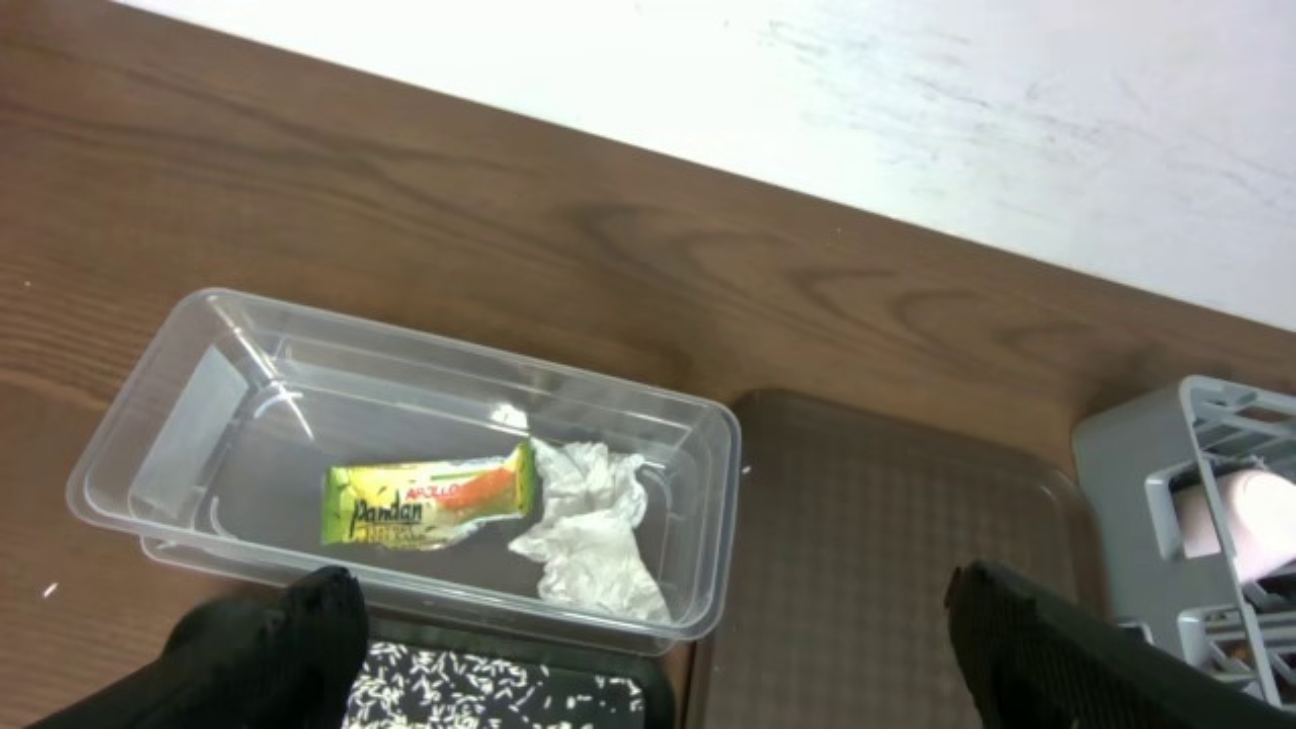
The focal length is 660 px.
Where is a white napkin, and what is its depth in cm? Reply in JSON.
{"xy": [586, 531], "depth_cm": 40.0}
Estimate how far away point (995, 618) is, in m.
0.085
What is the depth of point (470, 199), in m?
0.554
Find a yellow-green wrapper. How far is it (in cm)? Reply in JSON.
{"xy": [430, 503], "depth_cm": 41.7}
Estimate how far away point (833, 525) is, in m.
0.478
